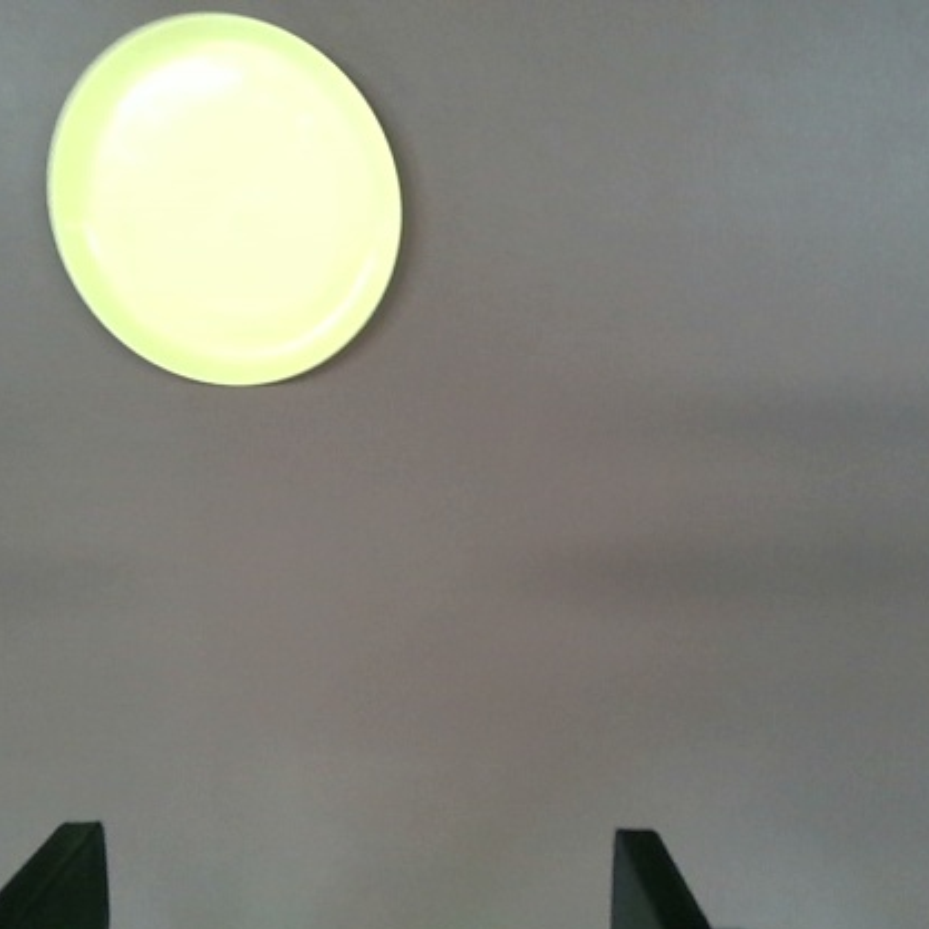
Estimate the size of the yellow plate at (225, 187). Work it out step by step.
Physical span ≈ 18.4 cm
Opposite edges: (101, 321), (345, 78)
Span in the image = sqrt((345 - 101)^2 + (321 - 78)^2) = 344 px
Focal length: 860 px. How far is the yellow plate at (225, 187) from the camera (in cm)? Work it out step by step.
Depth = focal length * physical span / span in the image = 860 * 18.4 / 344 = 46.0 cm
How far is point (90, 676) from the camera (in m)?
0.569
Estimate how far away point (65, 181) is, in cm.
44.7
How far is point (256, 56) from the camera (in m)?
0.432
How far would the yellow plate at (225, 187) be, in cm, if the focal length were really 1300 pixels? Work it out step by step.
Depth = focal length * physical span / span in the image = 1300 * 18.4 / 344 = 69.5 cm
